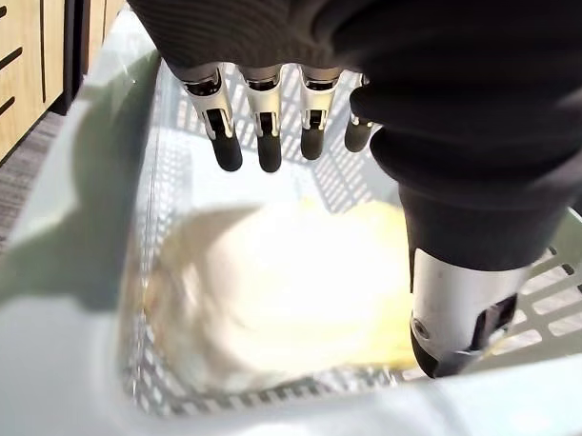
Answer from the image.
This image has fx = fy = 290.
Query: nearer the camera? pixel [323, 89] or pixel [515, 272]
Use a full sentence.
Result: In the depth comparison of pixel [323, 89] and pixel [515, 272], the closer one is pixel [515, 272].
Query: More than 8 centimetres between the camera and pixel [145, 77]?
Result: Yes
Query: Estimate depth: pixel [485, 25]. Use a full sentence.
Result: Along the camera's viewing axis, pixel [485, 25] is 4.0 centimetres out.
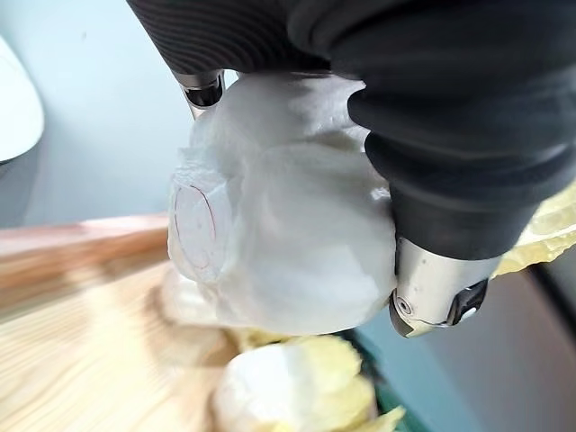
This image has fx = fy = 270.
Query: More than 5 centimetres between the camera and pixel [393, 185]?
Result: Yes
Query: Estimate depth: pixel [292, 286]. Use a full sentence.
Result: Along the camera's viewing axis, pixel [292, 286] is 8.0 centimetres out.
